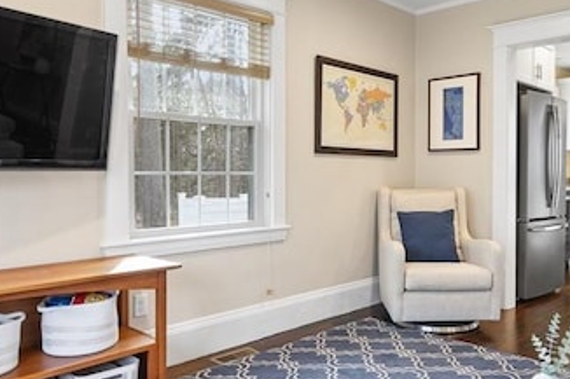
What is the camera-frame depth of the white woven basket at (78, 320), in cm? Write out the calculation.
Edge pixels: (39, 323), (119, 323)
Real size across the view ≈ 35.2 cm
Apparent size = 119 − 39 = 80 px
Focal length ≈ 530 px
Depth = focal length × real size / apparent size = 530 × 35.2 / 80 = 233.2 cm
